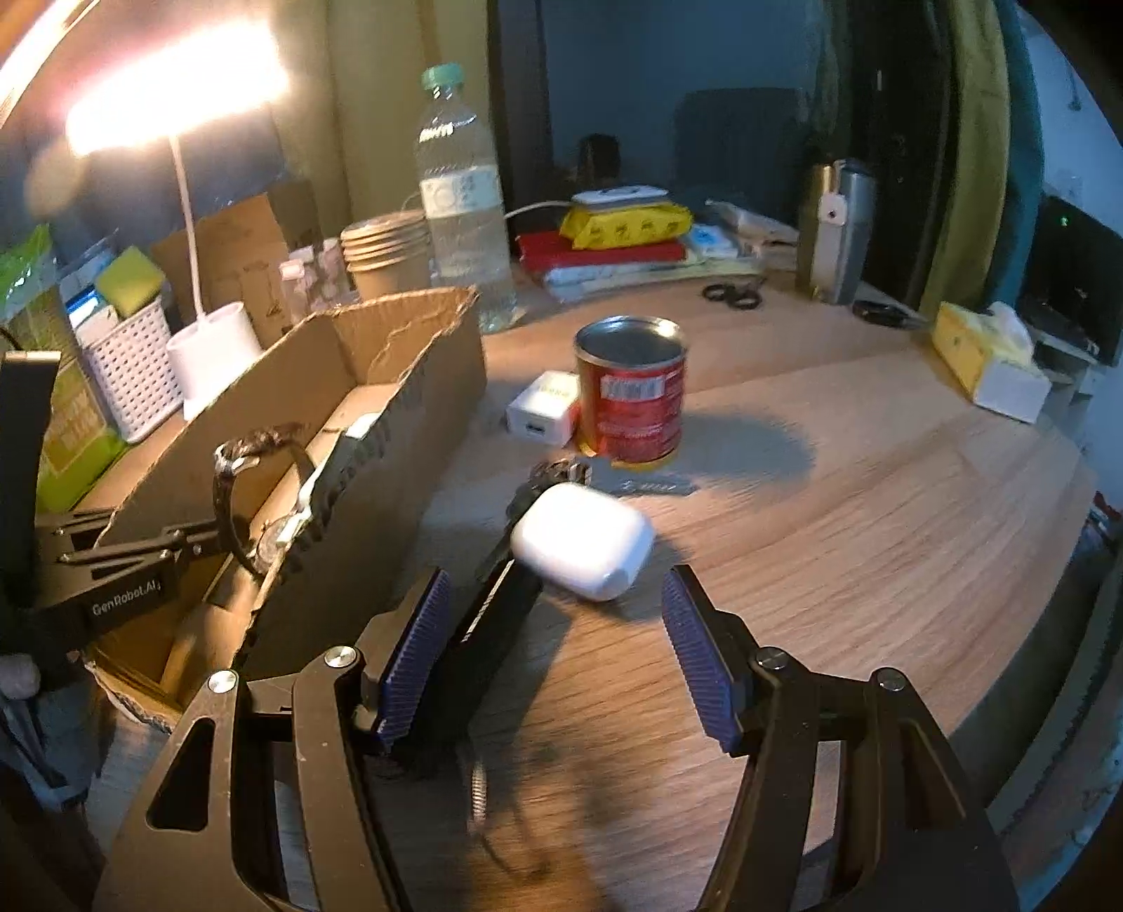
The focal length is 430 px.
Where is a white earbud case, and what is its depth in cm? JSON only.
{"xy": [581, 541], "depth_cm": 16.2}
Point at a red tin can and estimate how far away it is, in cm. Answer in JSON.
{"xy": [630, 390], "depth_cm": 18.7}
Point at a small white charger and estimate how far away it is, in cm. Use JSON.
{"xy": [545, 418], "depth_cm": 22.8}
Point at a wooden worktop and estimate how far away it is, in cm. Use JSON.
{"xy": [843, 527], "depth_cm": 17.5}
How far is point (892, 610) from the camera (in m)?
0.137
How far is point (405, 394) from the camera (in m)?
0.163
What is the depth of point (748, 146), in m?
0.596
